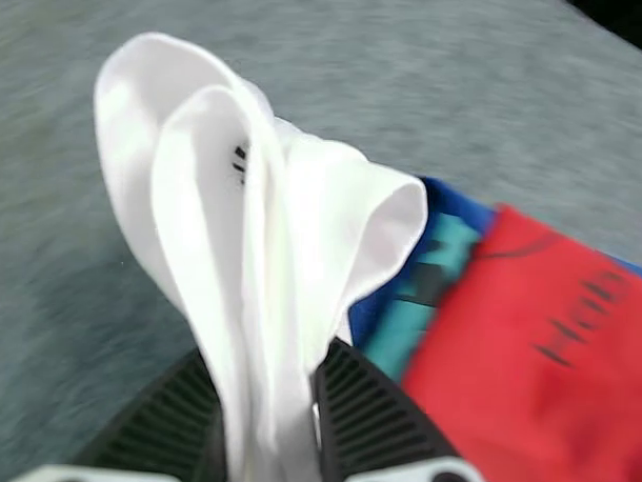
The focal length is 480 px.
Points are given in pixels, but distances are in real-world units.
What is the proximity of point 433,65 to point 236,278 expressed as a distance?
0.246 meters

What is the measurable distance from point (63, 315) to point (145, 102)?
0.197 meters

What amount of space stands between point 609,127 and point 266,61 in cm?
21.6

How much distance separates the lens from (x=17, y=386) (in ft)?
0.843

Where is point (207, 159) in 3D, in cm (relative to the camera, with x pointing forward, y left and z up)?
(11.5, 2.7, 2.0)

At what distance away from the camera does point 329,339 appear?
4.53 inches

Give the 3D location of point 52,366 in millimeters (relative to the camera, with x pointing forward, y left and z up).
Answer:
(260, 146, -68)

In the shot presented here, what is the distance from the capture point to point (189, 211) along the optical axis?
11.4 cm

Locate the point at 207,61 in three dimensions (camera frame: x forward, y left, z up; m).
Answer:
(0.112, 0.026, 0.042)

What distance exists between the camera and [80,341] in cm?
26.4

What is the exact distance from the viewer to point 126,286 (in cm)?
27.3

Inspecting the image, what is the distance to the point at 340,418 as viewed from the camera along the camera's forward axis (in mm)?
93

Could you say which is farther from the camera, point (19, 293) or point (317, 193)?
point (19, 293)

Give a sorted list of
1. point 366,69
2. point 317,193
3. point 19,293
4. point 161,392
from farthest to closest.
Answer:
1. point 366,69
2. point 19,293
3. point 317,193
4. point 161,392

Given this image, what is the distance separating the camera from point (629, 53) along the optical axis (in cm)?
30.1

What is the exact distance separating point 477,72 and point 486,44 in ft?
0.066

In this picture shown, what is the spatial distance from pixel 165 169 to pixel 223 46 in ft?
0.769

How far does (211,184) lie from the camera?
0.116 metres

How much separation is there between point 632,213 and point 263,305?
253mm

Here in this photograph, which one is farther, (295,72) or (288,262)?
(295,72)

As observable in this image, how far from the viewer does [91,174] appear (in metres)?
0.292

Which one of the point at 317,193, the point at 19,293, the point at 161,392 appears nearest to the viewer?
the point at 161,392

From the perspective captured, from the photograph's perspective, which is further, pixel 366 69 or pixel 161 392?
pixel 366 69
